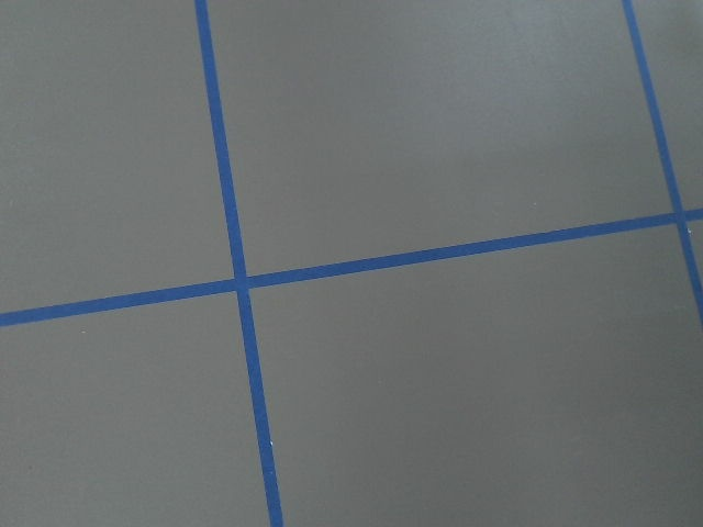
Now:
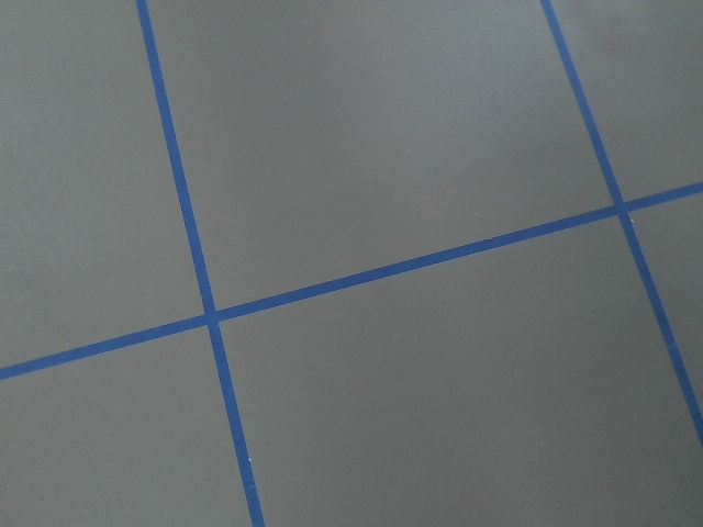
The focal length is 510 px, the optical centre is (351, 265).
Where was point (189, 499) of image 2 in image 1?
[200, 478]
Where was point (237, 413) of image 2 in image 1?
[261, 390]
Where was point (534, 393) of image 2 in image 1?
[574, 398]
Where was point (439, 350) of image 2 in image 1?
[482, 344]
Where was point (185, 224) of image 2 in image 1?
[221, 178]
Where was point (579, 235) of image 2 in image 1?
[635, 239]
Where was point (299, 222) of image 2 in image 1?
[346, 191]
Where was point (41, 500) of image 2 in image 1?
[33, 465]
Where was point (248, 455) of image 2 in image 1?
[269, 436]
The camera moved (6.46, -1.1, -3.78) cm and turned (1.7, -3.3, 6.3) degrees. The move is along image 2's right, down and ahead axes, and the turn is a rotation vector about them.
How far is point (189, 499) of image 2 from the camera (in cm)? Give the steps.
Match in image 1: (200, 478)
Lens distortion: small
Corrected for the turn = (200, 478) rotated by (-1.7, 3.3, -6.3) degrees = (255, 507)
Disparity in x = 255 - 189 = 66 px
Pixels from centre = 255 - 351 = -96 px
Depth = (focal length * move right - pixels from centre * move ahead) / disparity = (510 * 6.46 - (-96) * (-3.78)) / 66 = (3294.6 - 362.88) / 66 = 2931.72 / 66 = 44.4 cm
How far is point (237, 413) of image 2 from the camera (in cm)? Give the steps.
Match in image 1: (261, 390)
Lens distortion: small
Corrected for the turn = (261, 390) rotated by (-1.7, 3.3, -6.3) degrees = (305, 413)
Disparity in x = 305 - 237 = 68 px
Pixels from centre = 305 - 351 = -46 px
Depth = (focal length * move right - pixels from centre * move ahead) / disparity = (510 * 6.46 - (-46) * (-3.78)) / 68 = (3294.6 - 173.88) / 68 = 3120.72 / 68 = 45.9 cm
